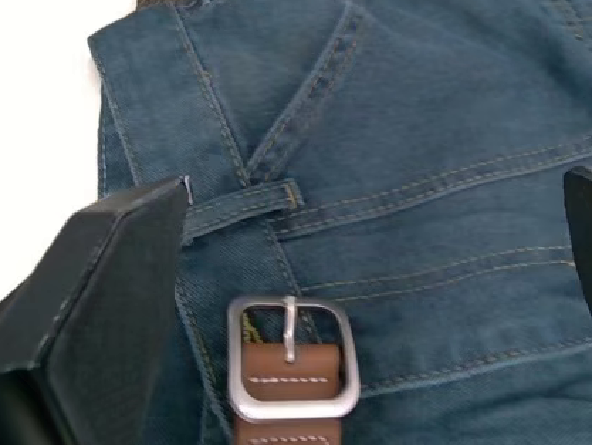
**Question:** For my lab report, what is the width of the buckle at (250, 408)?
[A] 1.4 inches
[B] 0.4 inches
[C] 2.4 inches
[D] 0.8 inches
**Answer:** [A] 1.4 inches

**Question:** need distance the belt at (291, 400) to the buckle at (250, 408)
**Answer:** 0.4 inches.

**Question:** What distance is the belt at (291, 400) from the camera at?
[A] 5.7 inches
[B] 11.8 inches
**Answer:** [A] 5.7 inches

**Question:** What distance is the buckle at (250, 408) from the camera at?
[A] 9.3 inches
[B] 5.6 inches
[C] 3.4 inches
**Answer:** [B] 5.6 inches

